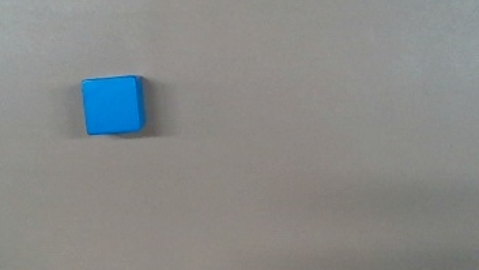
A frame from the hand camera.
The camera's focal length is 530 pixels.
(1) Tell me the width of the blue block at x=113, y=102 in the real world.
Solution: 2.2 inches
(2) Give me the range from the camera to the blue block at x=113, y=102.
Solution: 18.6 inches
